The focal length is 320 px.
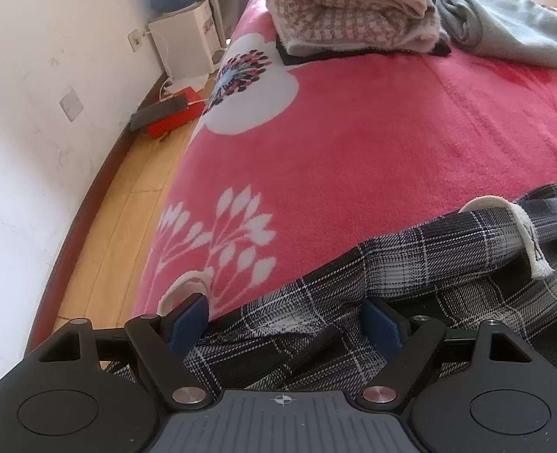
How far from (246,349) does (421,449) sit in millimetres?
100

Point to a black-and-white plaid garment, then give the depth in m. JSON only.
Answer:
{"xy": [433, 270], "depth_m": 0.134}

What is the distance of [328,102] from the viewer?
10.39 inches

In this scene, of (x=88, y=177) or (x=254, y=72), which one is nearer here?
(x=254, y=72)

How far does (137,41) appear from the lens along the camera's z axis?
3.669 feet

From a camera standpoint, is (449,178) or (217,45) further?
(217,45)

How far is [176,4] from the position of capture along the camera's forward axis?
3.662 ft

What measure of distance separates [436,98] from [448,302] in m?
0.198

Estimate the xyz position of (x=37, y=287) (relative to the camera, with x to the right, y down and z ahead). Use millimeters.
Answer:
(-673, 172, 699)

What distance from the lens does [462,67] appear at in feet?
0.930

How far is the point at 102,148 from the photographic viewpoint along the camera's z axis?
98.9 cm

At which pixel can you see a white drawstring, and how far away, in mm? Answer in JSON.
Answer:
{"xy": [528, 236], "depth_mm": 119}

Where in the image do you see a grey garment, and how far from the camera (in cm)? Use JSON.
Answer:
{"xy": [519, 25], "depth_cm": 30.0}

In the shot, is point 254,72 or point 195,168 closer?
point 195,168

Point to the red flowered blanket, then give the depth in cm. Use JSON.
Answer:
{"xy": [369, 124], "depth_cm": 23.7}

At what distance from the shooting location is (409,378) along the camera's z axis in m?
0.064

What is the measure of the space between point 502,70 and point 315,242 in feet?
1.064

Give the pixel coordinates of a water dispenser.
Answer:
(184,38)

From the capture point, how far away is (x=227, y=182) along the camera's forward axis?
234mm

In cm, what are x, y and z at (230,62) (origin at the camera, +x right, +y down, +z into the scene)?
(-6.4, -21.6, 38.1)

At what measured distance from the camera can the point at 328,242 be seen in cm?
18.3

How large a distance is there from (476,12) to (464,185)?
29.3 cm
